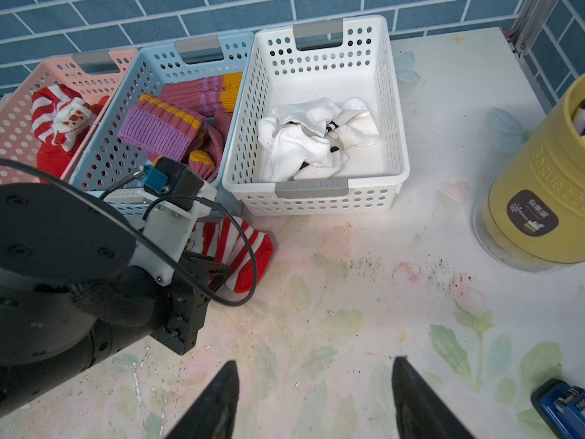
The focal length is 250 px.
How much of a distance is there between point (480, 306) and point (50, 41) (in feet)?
2.88

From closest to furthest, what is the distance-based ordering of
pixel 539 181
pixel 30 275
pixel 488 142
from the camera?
pixel 30 275, pixel 539 181, pixel 488 142

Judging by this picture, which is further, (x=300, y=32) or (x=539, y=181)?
(x=300, y=32)

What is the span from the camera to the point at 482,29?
463 mm

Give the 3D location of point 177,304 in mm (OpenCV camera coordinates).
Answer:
(-94, 65, 207)

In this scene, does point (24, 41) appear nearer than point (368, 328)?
No

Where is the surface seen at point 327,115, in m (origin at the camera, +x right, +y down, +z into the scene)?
(0.052, -0.140, 0.358)

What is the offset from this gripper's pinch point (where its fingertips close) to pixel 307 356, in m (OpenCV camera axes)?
(0.011, 0.090, 0.179)

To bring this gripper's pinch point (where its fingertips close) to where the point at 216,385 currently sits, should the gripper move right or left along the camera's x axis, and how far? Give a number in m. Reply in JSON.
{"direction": "left", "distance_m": 0.031}

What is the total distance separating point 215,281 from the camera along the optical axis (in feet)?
0.85

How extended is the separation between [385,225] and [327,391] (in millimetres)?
197

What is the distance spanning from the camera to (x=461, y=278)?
10.88 inches

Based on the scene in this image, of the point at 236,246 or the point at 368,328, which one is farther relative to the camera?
the point at 236,246

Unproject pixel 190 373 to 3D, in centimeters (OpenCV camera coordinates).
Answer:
(-11.7, 16.6, 28.9)

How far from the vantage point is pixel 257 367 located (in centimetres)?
27.8

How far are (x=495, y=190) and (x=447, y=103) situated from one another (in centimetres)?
21.3

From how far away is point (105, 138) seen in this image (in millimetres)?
392

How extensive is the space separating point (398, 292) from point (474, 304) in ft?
0.27

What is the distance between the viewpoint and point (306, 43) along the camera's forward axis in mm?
431

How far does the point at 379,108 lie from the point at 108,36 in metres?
0.56

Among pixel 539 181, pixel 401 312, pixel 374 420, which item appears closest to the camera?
pixel 539 181

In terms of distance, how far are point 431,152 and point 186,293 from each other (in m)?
0.37

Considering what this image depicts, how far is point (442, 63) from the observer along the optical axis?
1.439 ft

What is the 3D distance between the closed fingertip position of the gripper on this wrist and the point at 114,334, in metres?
0.15

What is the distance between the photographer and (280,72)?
47.3cm

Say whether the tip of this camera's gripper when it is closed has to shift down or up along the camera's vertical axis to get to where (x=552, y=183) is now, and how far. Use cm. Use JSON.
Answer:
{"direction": "up", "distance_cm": 8.0}

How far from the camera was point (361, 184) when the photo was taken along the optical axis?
10.34 inches
